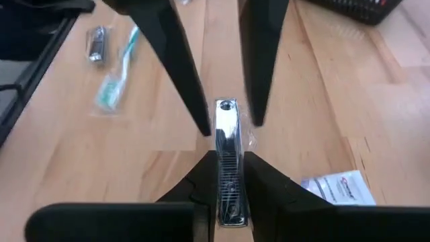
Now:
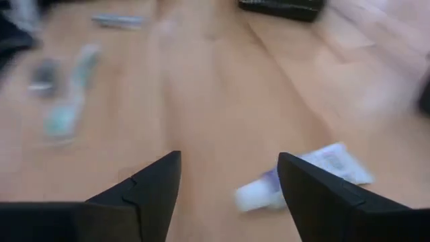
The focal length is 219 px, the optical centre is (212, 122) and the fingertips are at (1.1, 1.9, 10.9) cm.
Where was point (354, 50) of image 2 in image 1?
[408, 68]
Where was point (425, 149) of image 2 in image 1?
out of view
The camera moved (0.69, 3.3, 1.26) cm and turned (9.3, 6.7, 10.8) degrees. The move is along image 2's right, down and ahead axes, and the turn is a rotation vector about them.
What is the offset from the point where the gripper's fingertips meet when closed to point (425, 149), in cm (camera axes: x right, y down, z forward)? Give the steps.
Same point in image 1: out of view, so can't triangulate
Estimated depth ≈ 17.2 cm
Right of the camera ≈ 16.9 cm
Down from the camera ≈ 2.2 cm
Offset = (right, down, depth) - fingertips = (16.9, 2.2, 17.2) - (1.1, 1.9, 10.9) = (15.8, 0.3, 6.3) cm
Between the fingers? no
